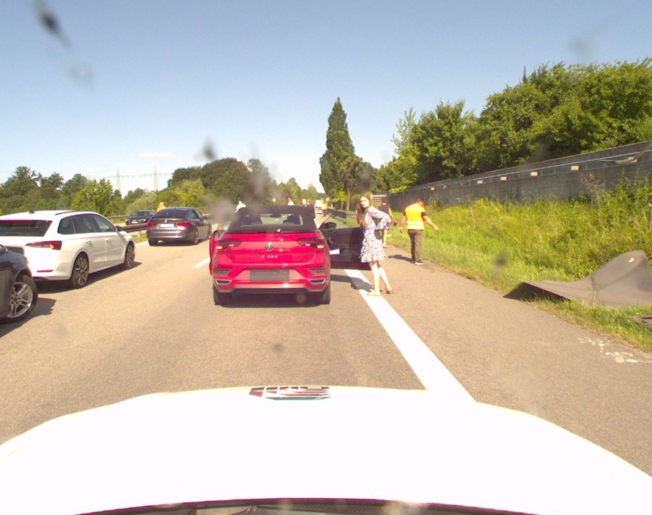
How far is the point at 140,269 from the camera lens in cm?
1147

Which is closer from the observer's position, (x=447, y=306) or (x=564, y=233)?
(x=447, y=306)

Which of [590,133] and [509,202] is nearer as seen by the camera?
[590,133]

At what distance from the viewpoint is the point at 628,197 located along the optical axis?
12270 millimetres

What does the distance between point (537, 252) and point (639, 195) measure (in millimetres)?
2519

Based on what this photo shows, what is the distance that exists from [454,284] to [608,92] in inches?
404

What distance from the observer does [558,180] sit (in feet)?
54.2

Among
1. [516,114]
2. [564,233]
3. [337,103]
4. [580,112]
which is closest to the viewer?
[564,233]

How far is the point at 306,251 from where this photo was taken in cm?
699

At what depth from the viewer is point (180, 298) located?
796cm

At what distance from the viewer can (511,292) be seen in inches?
338

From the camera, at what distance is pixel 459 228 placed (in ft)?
67.7

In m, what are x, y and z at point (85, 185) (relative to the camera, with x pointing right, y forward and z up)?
(-35.07, 67.49, 10.34)

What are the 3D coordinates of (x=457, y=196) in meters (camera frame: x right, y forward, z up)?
(6.85, 26.44, 3.31)

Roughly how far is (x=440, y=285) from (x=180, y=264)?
663 centimetres

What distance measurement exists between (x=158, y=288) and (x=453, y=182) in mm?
20067

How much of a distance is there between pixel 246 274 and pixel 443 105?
26.0 m

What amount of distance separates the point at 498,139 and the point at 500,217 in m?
4.79

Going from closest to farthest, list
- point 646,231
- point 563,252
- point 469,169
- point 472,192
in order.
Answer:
point 646,231 < point 563,252 < point 472,192 < point 469,169

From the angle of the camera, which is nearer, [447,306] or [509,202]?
[447,306]

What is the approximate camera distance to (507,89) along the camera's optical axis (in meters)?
22.1

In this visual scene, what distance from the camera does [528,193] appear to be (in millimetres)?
18617

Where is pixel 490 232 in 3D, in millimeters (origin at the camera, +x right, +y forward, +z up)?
(5540, 17291, 915)
